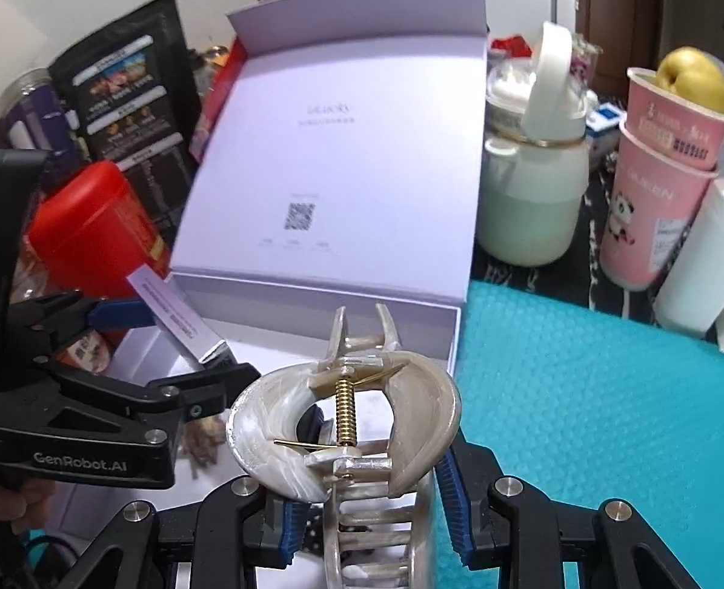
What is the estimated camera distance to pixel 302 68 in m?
0.275

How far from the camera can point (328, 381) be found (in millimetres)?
103

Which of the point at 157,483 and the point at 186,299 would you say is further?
the point at 186,299

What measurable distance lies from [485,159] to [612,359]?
165 millimetres

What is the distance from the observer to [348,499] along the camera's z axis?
0.345 ft

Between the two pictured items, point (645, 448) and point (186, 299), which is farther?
point (186, 299)

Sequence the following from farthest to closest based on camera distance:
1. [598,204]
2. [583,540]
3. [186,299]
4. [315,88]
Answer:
[598,204] → [186,299] → [315,88] → [583,540]

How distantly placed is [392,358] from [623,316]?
254mm

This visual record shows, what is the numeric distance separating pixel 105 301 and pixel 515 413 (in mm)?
262

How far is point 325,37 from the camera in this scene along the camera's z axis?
0.274 m

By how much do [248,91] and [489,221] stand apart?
0.234 metres

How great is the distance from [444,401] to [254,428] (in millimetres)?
47

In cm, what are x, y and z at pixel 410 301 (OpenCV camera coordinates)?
(2.7, 0.4, 21.1)

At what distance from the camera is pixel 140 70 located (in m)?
0.244

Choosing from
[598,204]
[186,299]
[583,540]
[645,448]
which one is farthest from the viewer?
[598,204]

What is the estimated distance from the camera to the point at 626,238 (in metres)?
0.239

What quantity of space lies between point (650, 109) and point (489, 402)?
0.223m

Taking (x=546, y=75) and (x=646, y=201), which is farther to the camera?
(x=646, y=201)

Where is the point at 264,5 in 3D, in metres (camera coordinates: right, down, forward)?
(-0.088, -0.254, 0.247)

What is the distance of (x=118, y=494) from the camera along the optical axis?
0.202 m

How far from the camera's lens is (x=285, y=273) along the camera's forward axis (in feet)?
0.770

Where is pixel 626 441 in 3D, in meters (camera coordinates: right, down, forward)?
(0.165, 0.090, 0.176)

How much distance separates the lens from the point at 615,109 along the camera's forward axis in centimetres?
37.6
